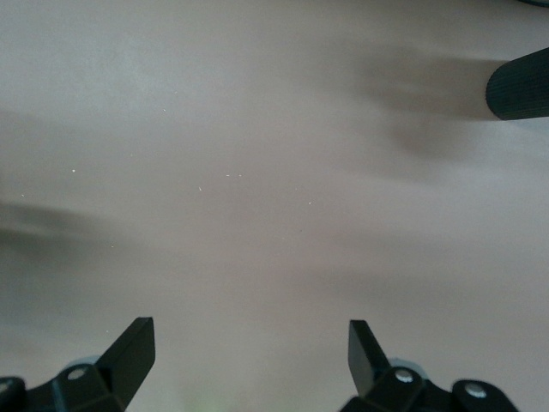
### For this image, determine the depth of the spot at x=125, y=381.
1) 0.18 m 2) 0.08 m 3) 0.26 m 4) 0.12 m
4

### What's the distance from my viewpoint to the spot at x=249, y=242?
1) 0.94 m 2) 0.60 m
2

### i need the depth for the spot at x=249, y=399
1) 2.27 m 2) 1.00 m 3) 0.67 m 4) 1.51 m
3

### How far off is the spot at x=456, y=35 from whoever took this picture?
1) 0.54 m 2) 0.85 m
1

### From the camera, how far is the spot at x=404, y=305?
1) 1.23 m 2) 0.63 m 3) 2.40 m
2

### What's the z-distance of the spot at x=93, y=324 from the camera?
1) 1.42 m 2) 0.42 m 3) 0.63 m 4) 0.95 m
3

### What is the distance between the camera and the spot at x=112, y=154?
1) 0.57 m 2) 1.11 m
1

